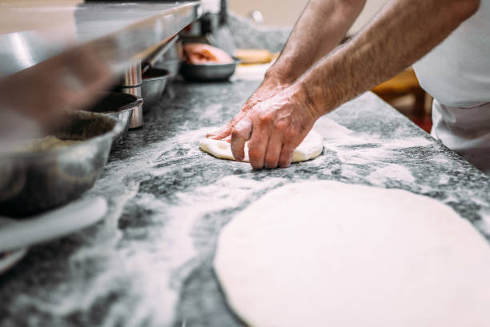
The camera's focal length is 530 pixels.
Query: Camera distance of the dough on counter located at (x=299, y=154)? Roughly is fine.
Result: 100 cm
